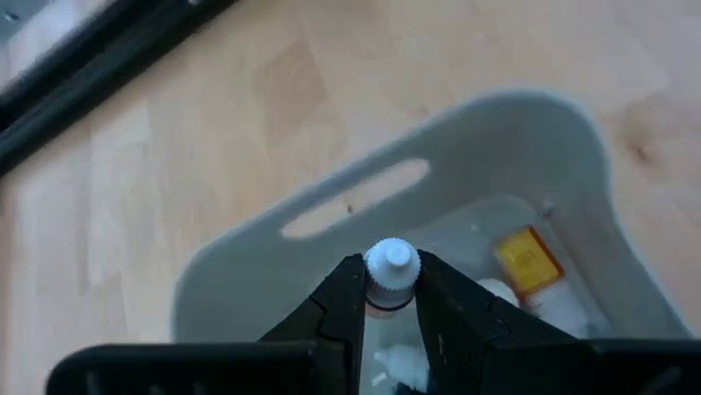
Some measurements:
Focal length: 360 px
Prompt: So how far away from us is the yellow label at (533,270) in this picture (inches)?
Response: Around 5 in.

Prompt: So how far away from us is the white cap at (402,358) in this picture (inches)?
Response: Around 6 in.

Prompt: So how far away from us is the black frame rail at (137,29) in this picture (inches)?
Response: Around 11 in.

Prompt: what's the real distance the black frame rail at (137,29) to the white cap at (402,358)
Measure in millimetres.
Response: Somewhere around 296 mm.

